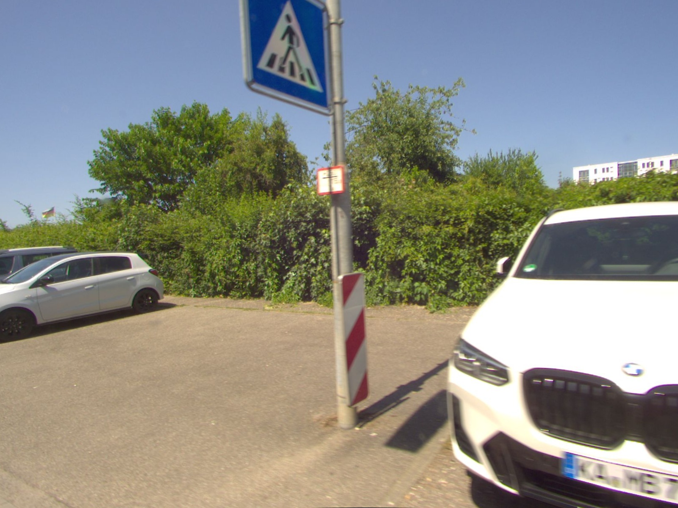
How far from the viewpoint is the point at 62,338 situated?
24.8 feet

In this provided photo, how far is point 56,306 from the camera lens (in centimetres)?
857

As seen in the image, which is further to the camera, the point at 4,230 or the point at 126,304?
the point at 4,230

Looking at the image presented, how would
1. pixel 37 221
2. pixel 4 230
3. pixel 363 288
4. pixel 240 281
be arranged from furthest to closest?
pixel 4 230 > pixel 37 221 > pixel 240 281 > pixel 363 288

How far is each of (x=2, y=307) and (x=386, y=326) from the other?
22.9ft

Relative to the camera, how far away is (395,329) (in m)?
6.49

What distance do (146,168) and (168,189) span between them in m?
2.27

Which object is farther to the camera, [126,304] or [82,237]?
[82,237]

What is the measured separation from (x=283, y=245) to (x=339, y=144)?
7.28 meters

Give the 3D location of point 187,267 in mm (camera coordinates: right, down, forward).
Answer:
(-4405, 375, 12452)

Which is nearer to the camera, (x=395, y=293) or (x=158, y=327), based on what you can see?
(x=158, y=327)

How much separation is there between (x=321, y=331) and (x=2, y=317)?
5.96m

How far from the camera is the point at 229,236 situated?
10.9m

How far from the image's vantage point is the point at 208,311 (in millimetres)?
9288

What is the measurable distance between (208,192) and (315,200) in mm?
10558

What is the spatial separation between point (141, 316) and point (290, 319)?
143 inches

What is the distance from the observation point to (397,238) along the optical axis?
28.7 feet

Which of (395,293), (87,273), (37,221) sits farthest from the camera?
(37,221)

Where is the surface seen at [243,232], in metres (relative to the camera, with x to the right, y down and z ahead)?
(-2.45, -0.53, 10.88)

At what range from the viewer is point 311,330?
6834mm

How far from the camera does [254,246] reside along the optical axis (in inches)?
436

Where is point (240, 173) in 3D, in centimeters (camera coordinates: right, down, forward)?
(-335, -265, 1454)

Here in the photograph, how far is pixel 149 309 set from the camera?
393 inches
